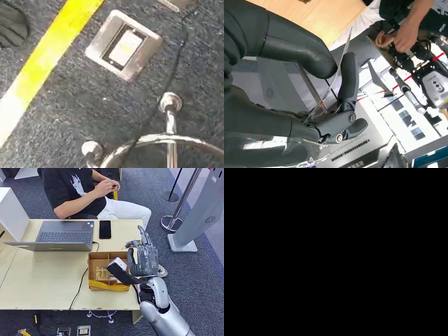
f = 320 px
Input: Please give distance of the surface at 166,92 from the surface at 11,61.
Output: 319 millimeters
Input: What's the camera's distance to the surface at 106,109?
Output: 685 millimeters
Input: If you stretched a string from the surface at 38,24 straight to the surface at 191,151, how long would it be?
Output: 393 millimeters
Input: the depth at the surface at 177,28?
Output: 613 millimeters
Input: What depth would a depth sensor at the camera report for the surface at 191,151?
Output: 697 millimeters
Input: What's the camera depth reading for the surface at 166,92?
Output: 658 millimeters
